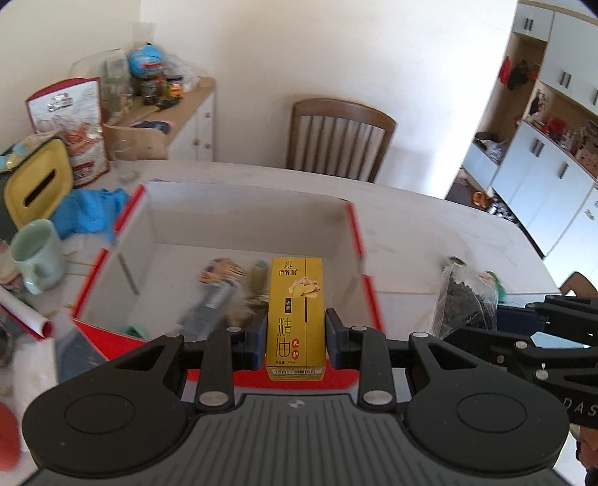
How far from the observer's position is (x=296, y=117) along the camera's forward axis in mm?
1016

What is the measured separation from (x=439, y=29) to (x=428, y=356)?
1341 mm

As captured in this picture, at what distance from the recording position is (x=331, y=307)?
0.369 meters

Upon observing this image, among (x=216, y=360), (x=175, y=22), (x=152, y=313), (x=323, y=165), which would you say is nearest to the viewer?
(x=216, y=360)

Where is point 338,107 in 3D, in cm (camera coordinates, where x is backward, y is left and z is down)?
(-102.3, -16.9, -57.3)

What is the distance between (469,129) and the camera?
45.53 inches

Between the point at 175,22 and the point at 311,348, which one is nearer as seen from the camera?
the point at 311,348

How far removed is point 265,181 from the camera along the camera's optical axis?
21.96 inches

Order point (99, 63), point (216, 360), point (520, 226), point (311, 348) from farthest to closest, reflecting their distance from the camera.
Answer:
point (520, 226)
point (99, 63)
point (311, 348)
point (216, 360)

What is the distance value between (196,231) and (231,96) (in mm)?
904

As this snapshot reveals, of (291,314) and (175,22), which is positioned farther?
(175,22)

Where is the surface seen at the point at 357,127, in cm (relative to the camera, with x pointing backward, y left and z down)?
(-111.4, -26.4, -52.6)

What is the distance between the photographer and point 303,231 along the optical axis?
389 millimetres

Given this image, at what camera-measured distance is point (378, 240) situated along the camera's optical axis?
485mm

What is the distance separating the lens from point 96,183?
47.6 centimetres

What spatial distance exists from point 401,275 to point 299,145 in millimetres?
870

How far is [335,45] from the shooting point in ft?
2.937

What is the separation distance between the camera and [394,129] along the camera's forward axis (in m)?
1.060

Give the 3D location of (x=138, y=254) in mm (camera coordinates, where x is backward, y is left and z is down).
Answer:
(-324, 206, 7)

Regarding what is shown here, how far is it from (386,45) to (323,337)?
1214 mm

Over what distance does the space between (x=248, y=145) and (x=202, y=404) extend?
1.272 m

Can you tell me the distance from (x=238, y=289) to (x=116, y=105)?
724 mm

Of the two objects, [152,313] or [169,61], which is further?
[169,61]
